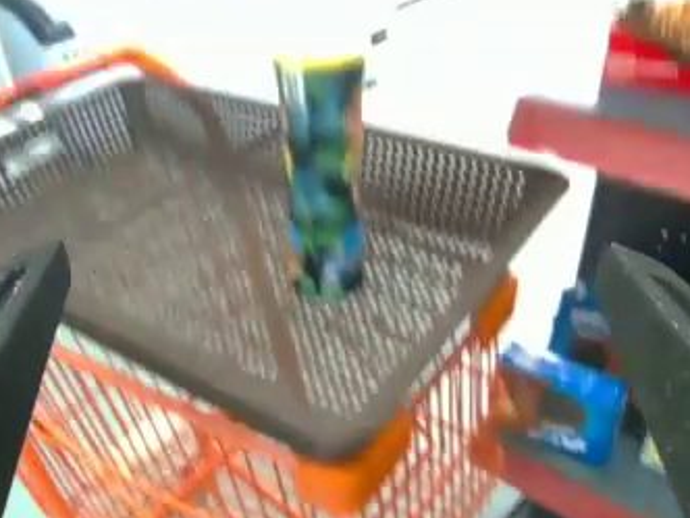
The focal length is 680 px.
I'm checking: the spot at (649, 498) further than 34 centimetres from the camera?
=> yep
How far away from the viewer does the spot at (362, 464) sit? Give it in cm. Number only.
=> 45.6
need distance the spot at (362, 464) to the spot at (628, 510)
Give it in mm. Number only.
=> 379
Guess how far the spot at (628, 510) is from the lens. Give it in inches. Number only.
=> 27.3
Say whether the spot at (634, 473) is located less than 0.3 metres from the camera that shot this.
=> nope
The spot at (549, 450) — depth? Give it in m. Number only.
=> 0.744
